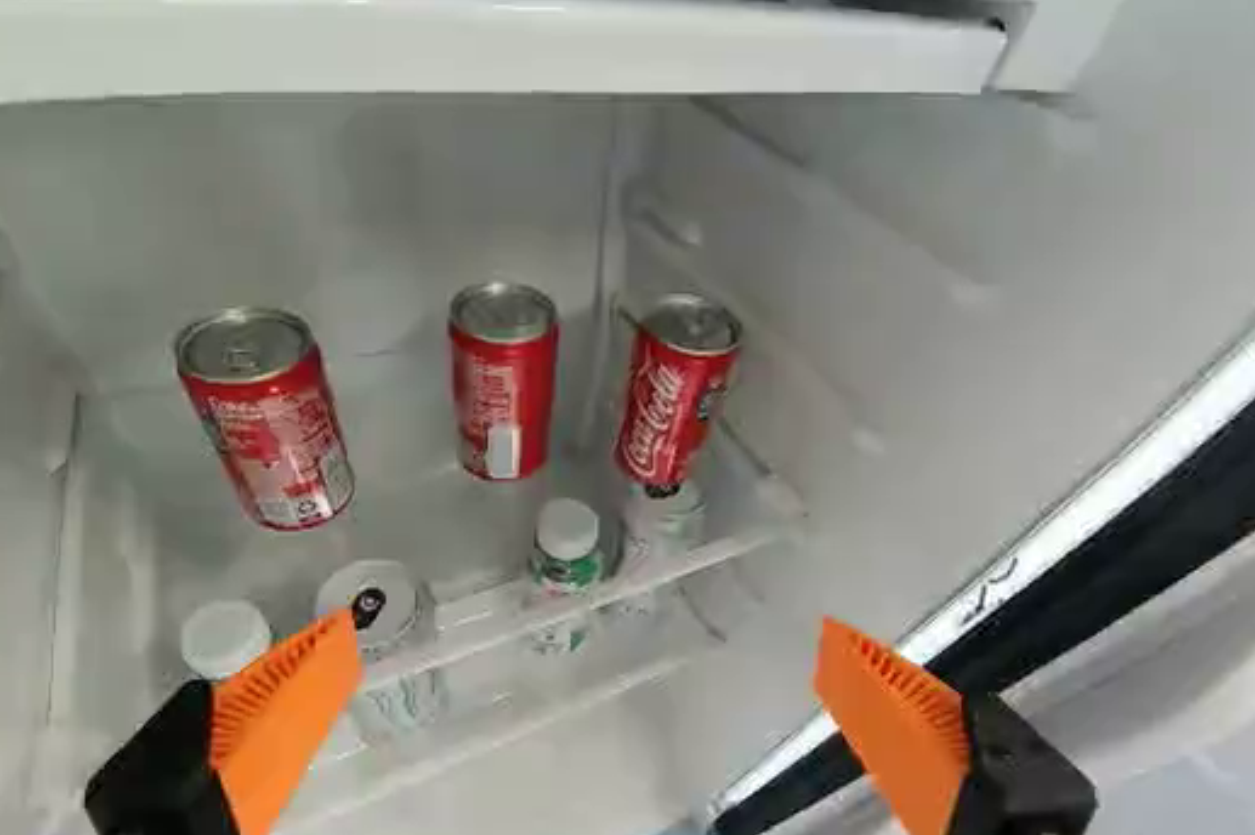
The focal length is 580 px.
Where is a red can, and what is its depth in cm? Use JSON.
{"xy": [248, 362], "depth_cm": 24.6}
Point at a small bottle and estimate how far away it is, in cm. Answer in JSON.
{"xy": [566, 561], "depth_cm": 38.6}
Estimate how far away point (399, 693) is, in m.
0.34
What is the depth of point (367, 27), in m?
0.10
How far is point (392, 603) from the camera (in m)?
0.31
